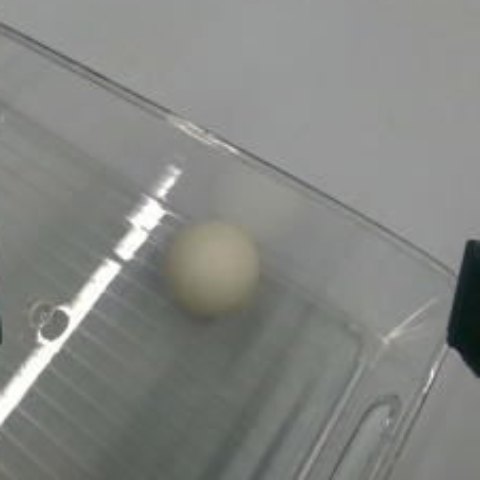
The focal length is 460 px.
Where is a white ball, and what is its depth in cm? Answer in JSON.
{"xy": [215, 268], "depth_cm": 18.9}
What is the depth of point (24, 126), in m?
0.260
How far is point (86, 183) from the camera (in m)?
0.244
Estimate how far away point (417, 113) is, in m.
0.246
